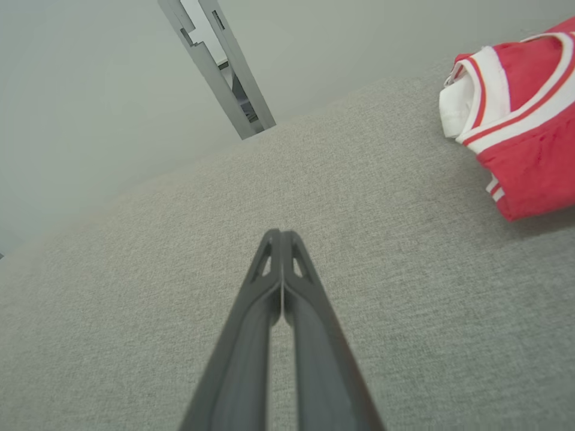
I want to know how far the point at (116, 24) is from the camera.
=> About 53.6 centimeters.
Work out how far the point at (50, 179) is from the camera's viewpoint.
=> About 75.7 centimeters.
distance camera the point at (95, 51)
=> It's 56.2 centimeters away.
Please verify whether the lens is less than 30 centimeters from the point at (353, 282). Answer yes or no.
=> yes
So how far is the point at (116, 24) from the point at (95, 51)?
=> The distance is about 7.4 centimeters.
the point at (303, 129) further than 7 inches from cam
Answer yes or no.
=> yes
